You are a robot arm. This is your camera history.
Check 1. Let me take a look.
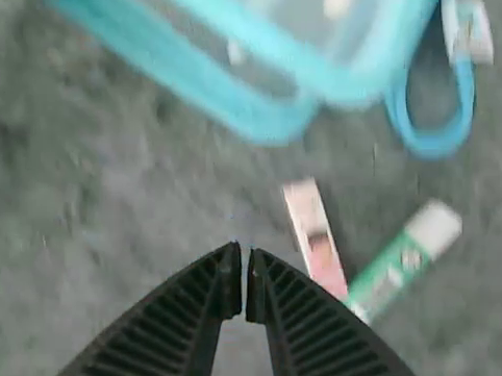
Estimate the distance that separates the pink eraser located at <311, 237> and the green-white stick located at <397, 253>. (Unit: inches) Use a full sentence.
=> In the real scene, the pink eraser located at <311, 237> and the green-white stick located at <397, 253> are separated by 1.7 inches, point to point.
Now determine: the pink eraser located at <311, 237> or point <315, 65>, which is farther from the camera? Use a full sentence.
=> Of the pink eraser located at <311, 237> and point <315, 65>, the camera is farther from the pink eraser located at <311, 237>.
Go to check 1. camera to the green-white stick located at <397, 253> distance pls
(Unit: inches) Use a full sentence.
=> The range from the camera to the green-white stick located at <397, 253> is 8.6 inches.
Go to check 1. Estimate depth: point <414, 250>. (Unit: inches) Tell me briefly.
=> The photo places point <414, 250> at a depth of 8.6 inches.
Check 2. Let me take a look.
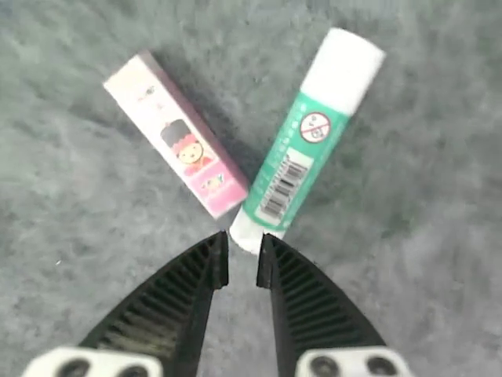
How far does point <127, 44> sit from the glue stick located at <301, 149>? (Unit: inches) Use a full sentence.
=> The estimated distance from point <127, 44> to the glue stick located at <301, 149> is 2.8 inches.
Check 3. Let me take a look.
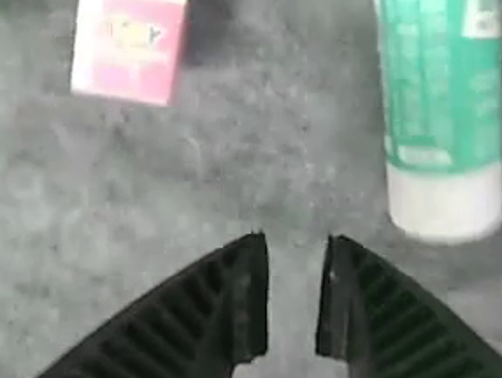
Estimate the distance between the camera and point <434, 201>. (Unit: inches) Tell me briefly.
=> The depth at point <434, 201> is 5.0 inches.
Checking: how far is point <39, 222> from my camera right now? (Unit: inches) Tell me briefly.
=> The depth at point <39, 222> is 6.1 inches.
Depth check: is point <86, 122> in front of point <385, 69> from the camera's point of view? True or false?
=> false
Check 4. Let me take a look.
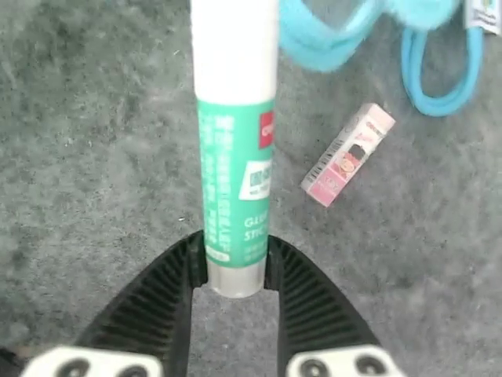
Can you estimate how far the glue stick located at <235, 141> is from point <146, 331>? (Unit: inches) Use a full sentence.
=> The distance of point <146, 331> from the glue stick located at <235, 141> is about 2.0 inches.
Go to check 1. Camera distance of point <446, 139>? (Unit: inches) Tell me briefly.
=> Point <446, 139> has a depth from the camera of 8.7 inches.
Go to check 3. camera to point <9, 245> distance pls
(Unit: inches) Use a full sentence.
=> Seen from the camera, point <9, 245> lies at a depth of 6.2 inches.
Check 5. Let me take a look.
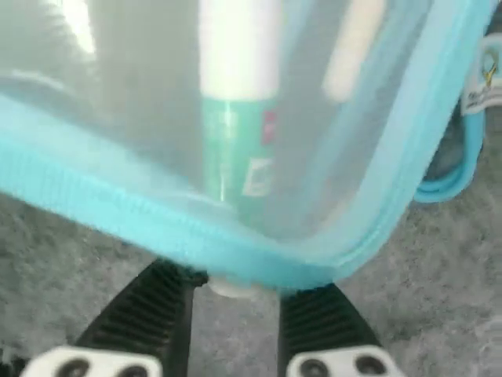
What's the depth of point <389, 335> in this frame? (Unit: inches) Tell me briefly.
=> Point <389, 335> appears at a camera distance of 9.3 inches.
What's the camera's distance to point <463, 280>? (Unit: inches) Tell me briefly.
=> Point <463, 280> lies at roughly 8.5 inches from the camera.
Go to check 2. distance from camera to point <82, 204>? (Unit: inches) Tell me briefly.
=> In camera coordinates, point <82, 204> has a depth of 5.6 inches.
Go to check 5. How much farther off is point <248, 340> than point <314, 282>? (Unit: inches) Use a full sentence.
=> Point <248, 340> is farther from the camera than point <314, 282> by 5.5 inches.
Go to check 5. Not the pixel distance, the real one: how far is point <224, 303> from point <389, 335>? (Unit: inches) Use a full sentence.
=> In the real scene, point <224, 303> and point <389, 335> are separated by 4.4 inches, point to point.
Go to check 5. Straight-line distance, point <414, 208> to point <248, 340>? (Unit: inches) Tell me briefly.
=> Straight-line distance, point <414, 208> to point <248, 340>: 5.4 inches.
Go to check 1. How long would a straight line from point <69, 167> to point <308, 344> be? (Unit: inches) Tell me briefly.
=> distance from point <69, 167> to point <308, 344> is roughly 6.3 inches
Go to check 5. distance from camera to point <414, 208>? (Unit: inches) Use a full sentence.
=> From the look of it, point <414, 208> is 7.6 inches from the camera.
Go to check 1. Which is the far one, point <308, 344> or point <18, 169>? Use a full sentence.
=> Between point <308, 344> and point <18, 169>, the greater distance from the camera belongs to point <18, 169>.
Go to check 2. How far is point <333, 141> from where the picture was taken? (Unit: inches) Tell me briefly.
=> Looking through the camera, point <333, 141> is about 4.8 inches away.
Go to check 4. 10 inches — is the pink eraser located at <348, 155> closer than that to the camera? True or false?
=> true
